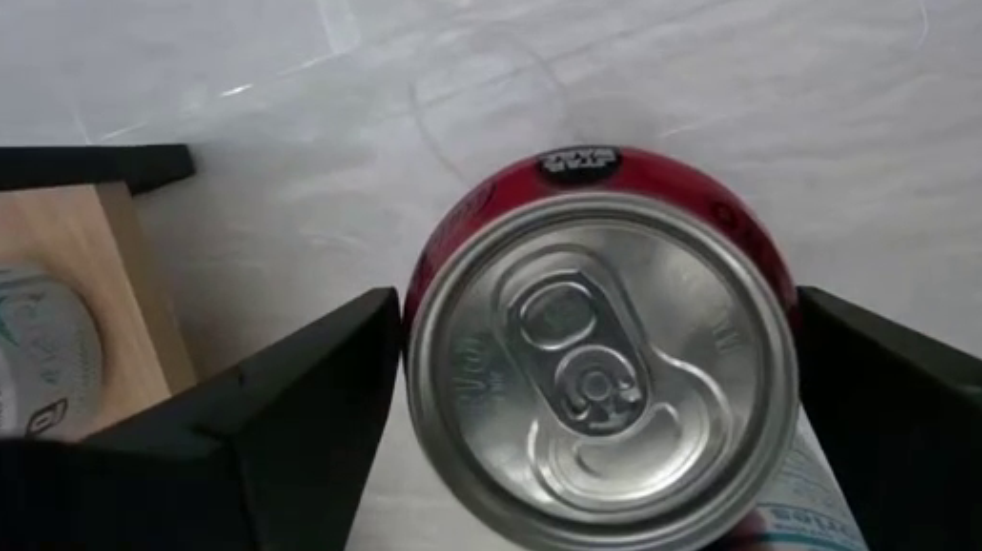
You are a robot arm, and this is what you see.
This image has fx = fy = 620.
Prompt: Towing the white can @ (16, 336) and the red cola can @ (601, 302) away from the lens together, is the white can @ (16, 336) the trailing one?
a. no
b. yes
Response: a

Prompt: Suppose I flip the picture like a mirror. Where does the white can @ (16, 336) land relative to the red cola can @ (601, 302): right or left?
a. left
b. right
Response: b

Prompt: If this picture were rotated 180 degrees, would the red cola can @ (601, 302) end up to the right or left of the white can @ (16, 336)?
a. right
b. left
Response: b

